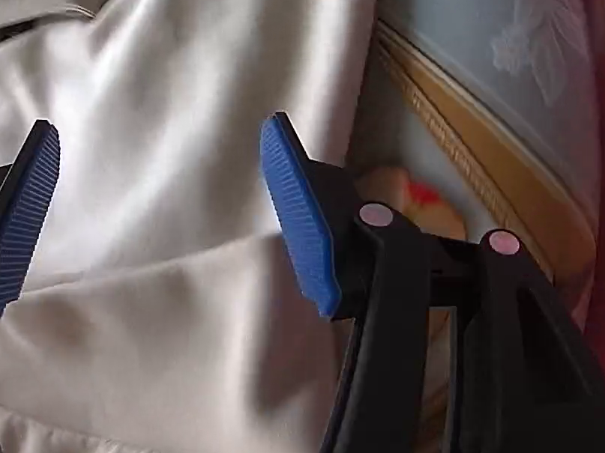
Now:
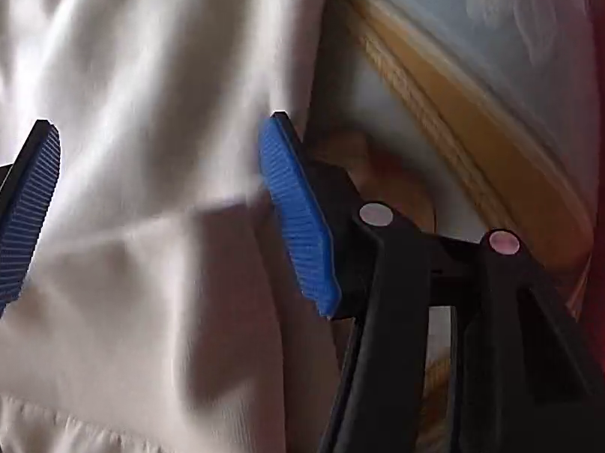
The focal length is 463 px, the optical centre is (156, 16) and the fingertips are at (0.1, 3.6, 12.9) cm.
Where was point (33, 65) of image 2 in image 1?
[76, 101]
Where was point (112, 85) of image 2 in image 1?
[168, 123]
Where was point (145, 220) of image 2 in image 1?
[206, 249]
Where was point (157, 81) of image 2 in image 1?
[215, 121]
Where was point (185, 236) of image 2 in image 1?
[250, 263]
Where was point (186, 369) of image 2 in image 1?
[248, 386]
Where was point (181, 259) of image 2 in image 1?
[247, 285]
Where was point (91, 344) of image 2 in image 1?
[136, 367]
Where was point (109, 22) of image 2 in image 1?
[163, 65]
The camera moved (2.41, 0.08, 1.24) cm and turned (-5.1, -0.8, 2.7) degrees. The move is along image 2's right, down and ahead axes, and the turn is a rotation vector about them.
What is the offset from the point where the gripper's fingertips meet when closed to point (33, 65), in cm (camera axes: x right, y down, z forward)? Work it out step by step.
Same point in image 1: (76, 101)
Lens distortion: small
Corrected for the turn = (76, 101) rotated by (5.1, 0.8, -2.7) degrees = (87, 62)
Disparity in x = 87 - 33 = 54 px
Pixels from centre = 87 - 156 = -69 px
Depth = (focal length * move right - pixels from centre * move ahead) / disparity = (463 * 2.41 - (-69) * 1.24) / 54 = (1115.83 - (-85.56)) / 54 = 1201.39 / 54 = 22.2 cm
Right of the camera: about -6.0 cm
Down from the camera: about 2.4 cm
From the fingertips = (right, down, depth) - fingertips = (-6.0, 2.4, 22.2) - (0.1, 3.6, 12.9) = (-6.1, -1.2, 9.3) cm
Between the fingers? no
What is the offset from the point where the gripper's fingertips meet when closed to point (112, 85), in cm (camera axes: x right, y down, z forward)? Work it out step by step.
Same point in image 1: (168, 123)
Lens distortion: small
Corrected for the turn = (168, 123) rotated by (5.1, 0.8, -2.7) degrees = (178, 80)
Disparity in x = 178 - 112 = 66 px
Pixels from centre = 178 - 156 = 22 px
Depth = (focal length * move right - pixels from centre * move ahead) / disparity = (463 * 2.41 - 22 * 1.24) / 66 = (1115.83 - 27.28) / 66 = 1088.55 / 66 = 16.5 cm
Right of the camera = (x - centre x) * depth / focal length = (112 - 156) * 16.5 / 463 = -1.6 cm
Down from the camera = (y - centre y) * depth / focal length = (85 - 16) * 16.5 / 463 = 2.5 cm
From the fingertips = (right, down, depth) - fingertips = (-1.6, 2.5, 16.5) - (0.1, 3.6, 12.9) = (-1.7, -1.1, 3.6) cm
Between the fingers? no
